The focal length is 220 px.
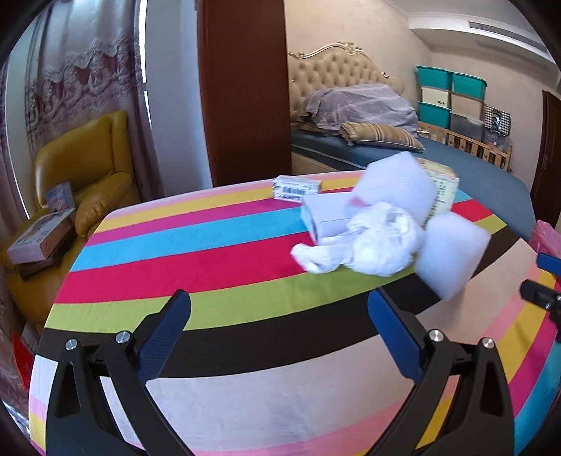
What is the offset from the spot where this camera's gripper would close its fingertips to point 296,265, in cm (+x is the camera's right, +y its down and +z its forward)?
(1.7, 0.1, 9.5)

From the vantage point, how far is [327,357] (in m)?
0.14

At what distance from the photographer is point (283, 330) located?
0.16 metres

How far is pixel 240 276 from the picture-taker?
0.21 meters

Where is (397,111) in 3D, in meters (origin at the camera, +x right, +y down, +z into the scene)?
(1.064, -1.091, 1.545)

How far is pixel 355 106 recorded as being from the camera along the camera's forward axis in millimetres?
1442

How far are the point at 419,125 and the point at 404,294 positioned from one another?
368.2cm

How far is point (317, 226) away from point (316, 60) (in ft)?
6.81

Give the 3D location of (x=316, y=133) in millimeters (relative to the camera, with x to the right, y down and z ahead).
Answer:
(279, -762, 1560)

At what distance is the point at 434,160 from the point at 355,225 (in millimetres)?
1319

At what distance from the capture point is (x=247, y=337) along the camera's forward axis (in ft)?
0.52

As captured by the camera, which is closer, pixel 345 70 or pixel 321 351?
pixel 321 351

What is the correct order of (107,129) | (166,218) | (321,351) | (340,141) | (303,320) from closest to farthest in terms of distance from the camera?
(321,351), (303,320), (166,218), (107,129), (340,141)

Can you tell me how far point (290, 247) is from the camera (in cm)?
25.0

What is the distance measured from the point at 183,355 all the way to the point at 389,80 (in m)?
3.15

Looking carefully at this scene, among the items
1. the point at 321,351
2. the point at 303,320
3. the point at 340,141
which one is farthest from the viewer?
the point at 340,141

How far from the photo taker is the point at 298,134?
5.358ft

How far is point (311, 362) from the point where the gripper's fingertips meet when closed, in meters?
0.07

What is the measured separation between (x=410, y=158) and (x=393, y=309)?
16.2 cm

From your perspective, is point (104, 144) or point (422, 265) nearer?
point (422, 265)

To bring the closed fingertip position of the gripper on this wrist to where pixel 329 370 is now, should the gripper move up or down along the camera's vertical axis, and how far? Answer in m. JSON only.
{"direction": "down", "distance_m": 0.066}

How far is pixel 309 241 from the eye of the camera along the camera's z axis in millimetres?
257

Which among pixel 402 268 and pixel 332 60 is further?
pixel 332 60

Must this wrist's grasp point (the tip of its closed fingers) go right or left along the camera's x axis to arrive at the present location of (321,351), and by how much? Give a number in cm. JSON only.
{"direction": "right", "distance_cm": 3.1}

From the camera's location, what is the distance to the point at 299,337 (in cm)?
15.6

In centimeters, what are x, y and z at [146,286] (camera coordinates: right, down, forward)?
(-14.9, 6.2, 20.2)

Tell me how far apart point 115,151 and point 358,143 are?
1.51 metres
